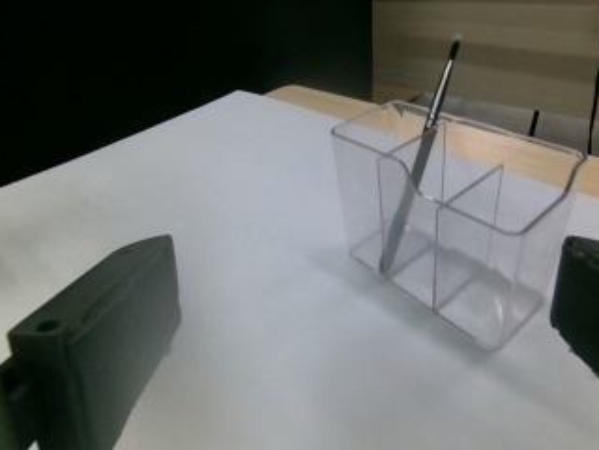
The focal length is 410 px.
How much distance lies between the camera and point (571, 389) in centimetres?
19.5

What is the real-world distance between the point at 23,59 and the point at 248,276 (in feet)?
2.226

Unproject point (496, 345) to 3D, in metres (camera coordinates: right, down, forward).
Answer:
(0.110, 0.067, 0.218)

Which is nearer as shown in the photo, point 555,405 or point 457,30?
point 555,405

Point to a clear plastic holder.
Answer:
[457,220]

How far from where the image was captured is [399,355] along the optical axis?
0.756ft

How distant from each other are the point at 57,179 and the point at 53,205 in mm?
68

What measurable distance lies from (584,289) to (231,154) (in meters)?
0.430

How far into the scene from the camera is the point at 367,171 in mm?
234

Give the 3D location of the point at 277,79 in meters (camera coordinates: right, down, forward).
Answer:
(-0.056, -0.393, 1.104)

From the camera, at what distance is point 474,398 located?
0.662 ft

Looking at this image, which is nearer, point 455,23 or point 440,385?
point 440,385

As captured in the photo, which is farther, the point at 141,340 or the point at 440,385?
the point at 440,385

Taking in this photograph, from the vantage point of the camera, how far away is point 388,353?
232 mm

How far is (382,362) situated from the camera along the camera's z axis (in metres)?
0.229

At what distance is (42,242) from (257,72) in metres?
0.780

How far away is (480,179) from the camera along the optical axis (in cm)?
21.6

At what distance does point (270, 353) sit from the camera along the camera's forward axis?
9.79 inches
